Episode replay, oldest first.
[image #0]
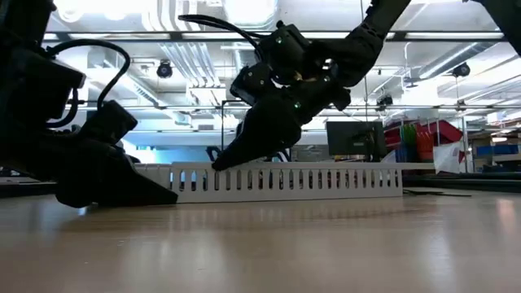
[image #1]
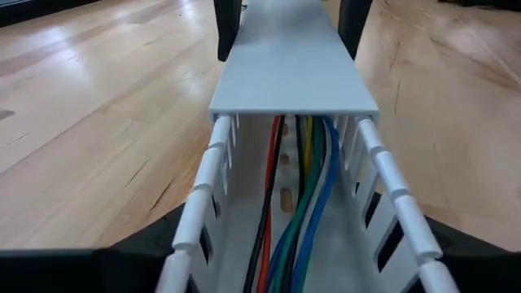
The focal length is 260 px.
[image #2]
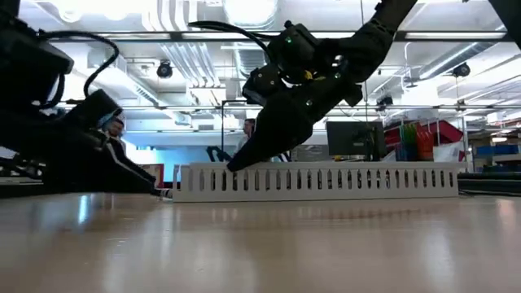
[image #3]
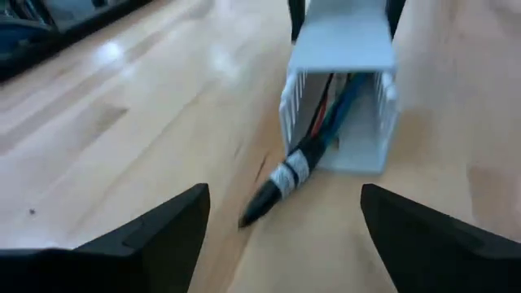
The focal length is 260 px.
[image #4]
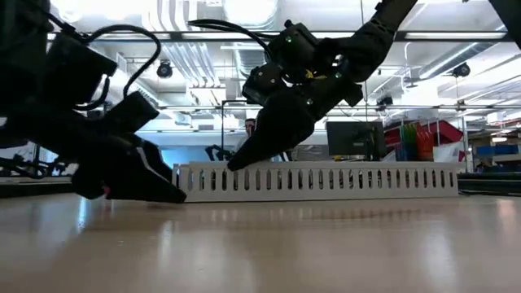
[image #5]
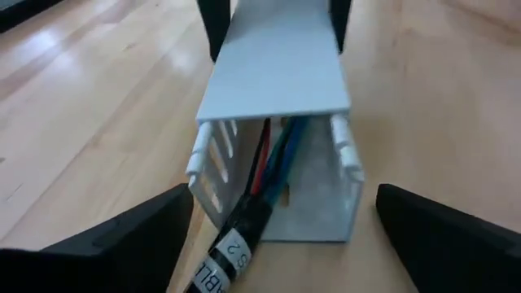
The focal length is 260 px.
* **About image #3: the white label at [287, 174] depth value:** 14.7 centimeters.
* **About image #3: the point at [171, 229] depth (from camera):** 7.2 centimeters.
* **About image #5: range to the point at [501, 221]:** 10.9 centimeters.
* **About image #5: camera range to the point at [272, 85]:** 10.1 centimeters.
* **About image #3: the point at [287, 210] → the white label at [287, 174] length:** 2.7 centimeters.
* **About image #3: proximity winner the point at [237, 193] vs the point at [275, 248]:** The point at [275, 248].
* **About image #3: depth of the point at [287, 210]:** 16.0 centimeters.
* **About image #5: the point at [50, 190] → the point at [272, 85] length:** 14.7 centimeters.
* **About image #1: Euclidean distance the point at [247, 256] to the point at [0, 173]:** 15.5 centimeters.
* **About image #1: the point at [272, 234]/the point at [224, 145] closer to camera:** The point at [224, 145].
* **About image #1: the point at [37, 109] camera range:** 20.2 centimeters.
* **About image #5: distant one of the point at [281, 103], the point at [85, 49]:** The point at [85, 49].
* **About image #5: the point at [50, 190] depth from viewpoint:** 15.3 centimeters.
